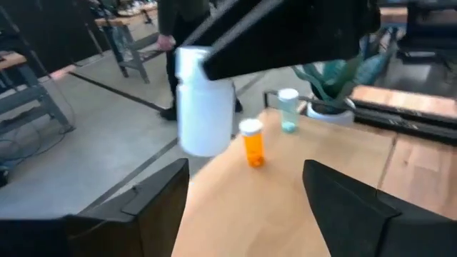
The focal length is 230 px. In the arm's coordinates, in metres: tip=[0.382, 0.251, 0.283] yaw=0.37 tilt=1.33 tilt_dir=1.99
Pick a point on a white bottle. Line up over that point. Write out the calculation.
White bottle: pixel (205, 96)
Spot straight below the gripper: below the image
Gap right in the image ≈ -0.017 m
Gap up in the image ≈ 0.027 m
Image right, in the arm's axes = (cos(yaw), sin(yaw)) = (cos(0.37), sin(0.37)) = (0.932, 0.362)
Image up, in the arm's axes = (-sin(yaw), cos(yaw)) = (-0.362, 0.932)
Move = gap right · image right + gap up · image up = -0.017 · (0.932, 0.362) + 0.027 · (-0.362, 0.932) = (-0.026, 0.019) m
New position = tip + move = (0.382, 0.251) + (-0.026, 0.019) = (0.356, 0.270) m
Length of the move = √((-0.026)² + 0.019²) = 0.032 m
Lined up to begin with (within 0.02 m)? 0.032 ≥ 0.02, so no
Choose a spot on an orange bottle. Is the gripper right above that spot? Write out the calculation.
Orange bottle: pixel (251, 126)
Spot straight below the gripper: below the image
Gap right in the image ≈ 0.001 m
Gap up in the image ≈ 0.158 m
Image right, in the arm's axes = (cos(yaw), sin(yaw)) = (cos(0.37), sin(0.37)) = (0.932, 0.362)
Image up, in the arm's axes = (-sin(yaw), cos(yaw)) = (-0.362, 0.932)
Move = gap right · image right + gap up · image up = 0.001 · (0.932, 0.362) + 0.158 · (-0.362, 0.932) = (-0.056, 0.148) m
New position = tip + move = (0.382, 0.251) + (-0.056, 0.148) = (0.326, 0.399) m
Length of the move = √((-0.056)² + 0.148²) = 0.158 m
Lined up (within 0.02 m)? 0.158 ≥ 0.02, so no
